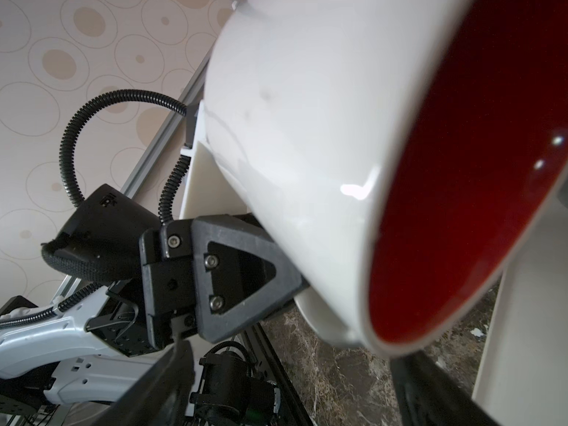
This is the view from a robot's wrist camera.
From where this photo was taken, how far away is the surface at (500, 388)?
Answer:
21.4 cm.
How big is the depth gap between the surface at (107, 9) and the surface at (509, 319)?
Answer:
34.3 cm.
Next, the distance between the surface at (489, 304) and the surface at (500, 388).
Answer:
7.1 cm.
